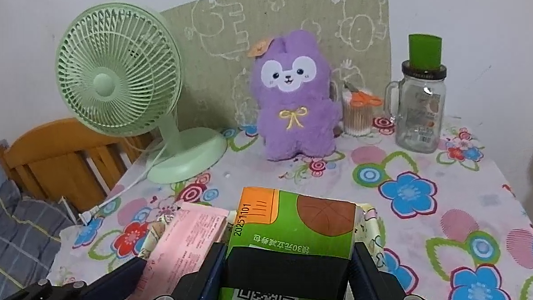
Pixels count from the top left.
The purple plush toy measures 118 mm across.
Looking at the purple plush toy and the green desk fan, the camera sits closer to the green desk fan.
